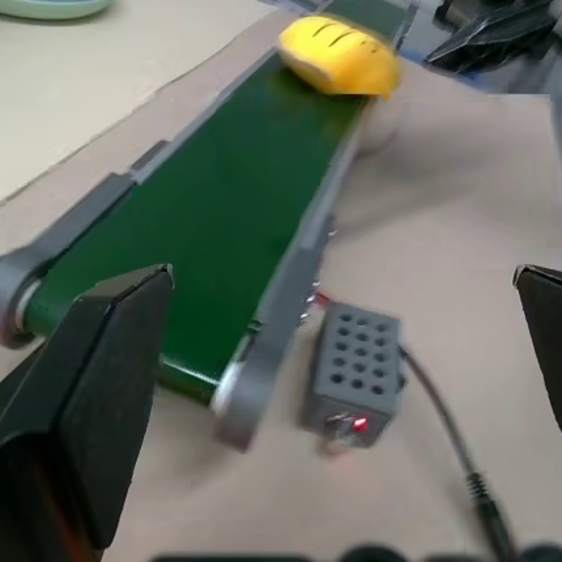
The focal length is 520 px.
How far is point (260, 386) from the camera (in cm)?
17.2
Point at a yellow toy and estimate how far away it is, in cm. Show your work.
Location: (337, 55)
Edge pixels: (280, 34), (398, 83)
Size in the image = √((398 − 280)² + (83 − 34)²) = 128 px
Actual size ≈ 8.4 cm
Depth = focal length × actual size ÷ size in the image = 520 × 8.4 ÷ 128 = 34.1 cm
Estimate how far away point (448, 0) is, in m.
0.306
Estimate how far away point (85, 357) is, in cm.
6.6
